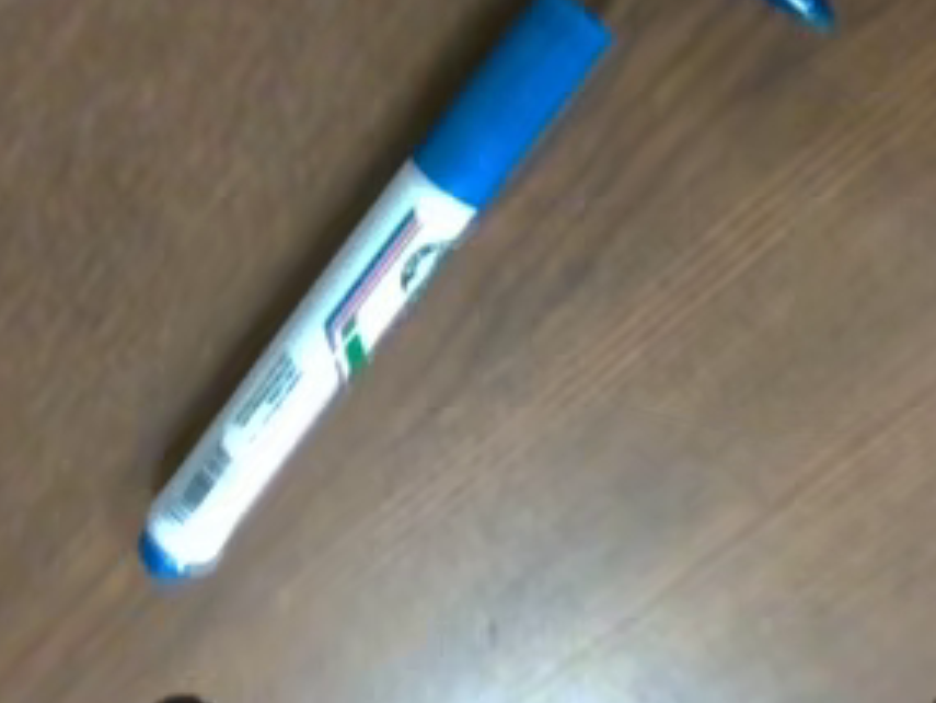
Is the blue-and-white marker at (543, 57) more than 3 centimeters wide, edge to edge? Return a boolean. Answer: false
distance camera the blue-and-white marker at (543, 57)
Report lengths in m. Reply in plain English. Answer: The camera is separated from the blue-and-white marker at (543, 57) by 0.177 meters.
